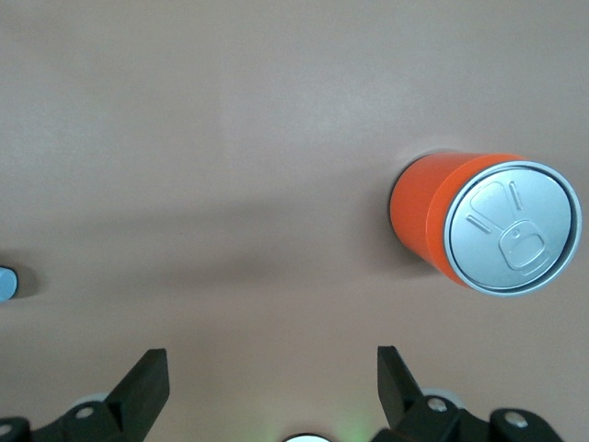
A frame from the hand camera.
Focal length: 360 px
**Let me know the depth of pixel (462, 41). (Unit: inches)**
Roughly 22.2 inches

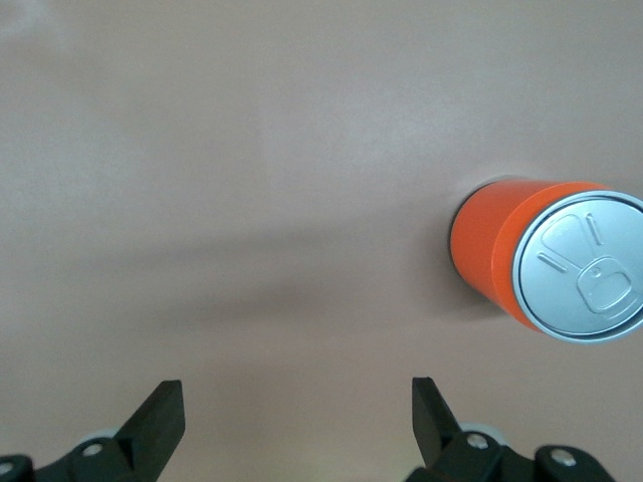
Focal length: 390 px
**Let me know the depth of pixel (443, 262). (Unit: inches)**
Roughly 24.1 inches

